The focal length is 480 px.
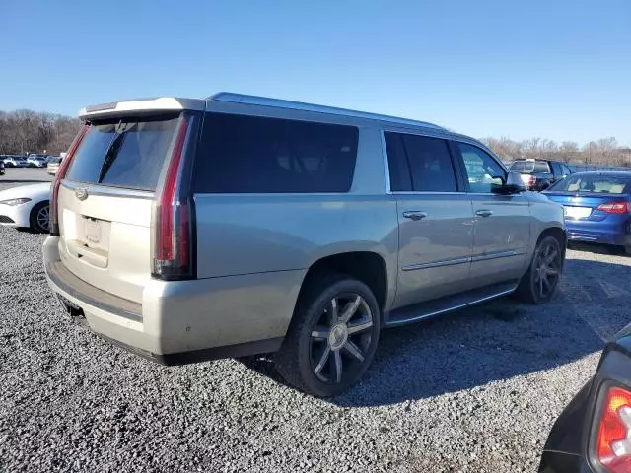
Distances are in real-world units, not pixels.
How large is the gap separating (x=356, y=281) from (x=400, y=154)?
1.18 m

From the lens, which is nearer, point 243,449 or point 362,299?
point 243,449

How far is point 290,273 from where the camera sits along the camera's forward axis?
115 inches

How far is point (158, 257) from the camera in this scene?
2.52 meters

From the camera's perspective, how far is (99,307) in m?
2.80

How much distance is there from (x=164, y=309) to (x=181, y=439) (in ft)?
2.67

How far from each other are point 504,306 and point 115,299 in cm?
434

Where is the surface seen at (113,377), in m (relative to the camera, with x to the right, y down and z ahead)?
(-1.42, 0.99, 3.39)

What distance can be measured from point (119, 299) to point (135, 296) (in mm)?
202

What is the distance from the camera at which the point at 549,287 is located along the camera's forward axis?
5.80 meters

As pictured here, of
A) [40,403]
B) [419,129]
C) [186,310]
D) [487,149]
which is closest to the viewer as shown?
[186,310]

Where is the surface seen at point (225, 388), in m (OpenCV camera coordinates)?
(-0.62, 1.05, 3.34)

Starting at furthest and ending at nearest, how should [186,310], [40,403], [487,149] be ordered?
1. [487,149]
2. [40,403]
3. [186,310]

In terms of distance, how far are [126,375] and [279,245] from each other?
5.18 ft

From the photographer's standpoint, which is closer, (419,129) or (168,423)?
(168,423)

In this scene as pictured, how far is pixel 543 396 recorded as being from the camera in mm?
3398

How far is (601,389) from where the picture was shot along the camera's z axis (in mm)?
1491

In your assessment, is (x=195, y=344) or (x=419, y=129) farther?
(x=419, y=129)

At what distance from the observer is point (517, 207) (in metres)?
5.07

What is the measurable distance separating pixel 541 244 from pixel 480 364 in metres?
2.29

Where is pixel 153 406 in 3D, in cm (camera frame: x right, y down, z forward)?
(-103, 108, 306)

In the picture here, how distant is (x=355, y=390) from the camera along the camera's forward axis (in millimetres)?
3418

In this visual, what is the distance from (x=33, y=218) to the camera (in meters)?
8.75
